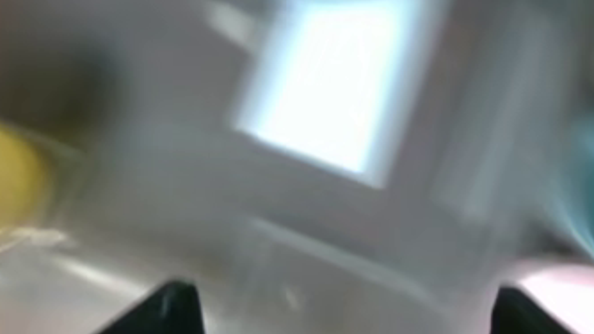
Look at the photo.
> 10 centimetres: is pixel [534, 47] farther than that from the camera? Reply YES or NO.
YES
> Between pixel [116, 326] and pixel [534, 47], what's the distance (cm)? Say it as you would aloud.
Twenty-nine centimetres
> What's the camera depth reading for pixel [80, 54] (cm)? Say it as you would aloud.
Thirty-one centimetres
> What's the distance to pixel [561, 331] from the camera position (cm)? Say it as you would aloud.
Seven centimetres
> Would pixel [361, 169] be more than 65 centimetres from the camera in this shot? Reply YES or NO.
NO
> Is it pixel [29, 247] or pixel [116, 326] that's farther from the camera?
Pixel [29, 247]
